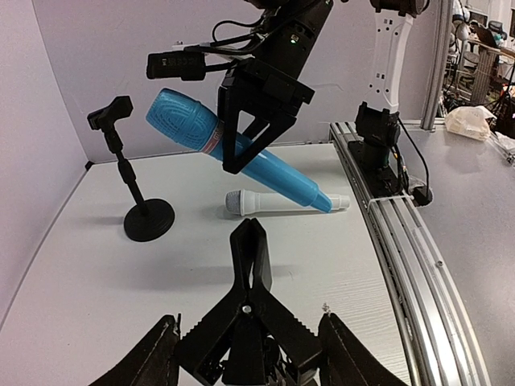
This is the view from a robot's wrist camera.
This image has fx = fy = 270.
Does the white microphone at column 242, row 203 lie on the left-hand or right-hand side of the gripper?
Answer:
left
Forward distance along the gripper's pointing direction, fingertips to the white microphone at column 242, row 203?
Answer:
around 14.8 inches
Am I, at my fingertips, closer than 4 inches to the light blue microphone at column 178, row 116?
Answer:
no
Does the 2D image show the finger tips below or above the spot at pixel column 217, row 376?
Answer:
above
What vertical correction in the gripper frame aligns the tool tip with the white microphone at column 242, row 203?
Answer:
down 5.8 inches
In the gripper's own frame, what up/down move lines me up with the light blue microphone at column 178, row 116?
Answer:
up 1.9 inches
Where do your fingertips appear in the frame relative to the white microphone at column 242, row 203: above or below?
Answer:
below
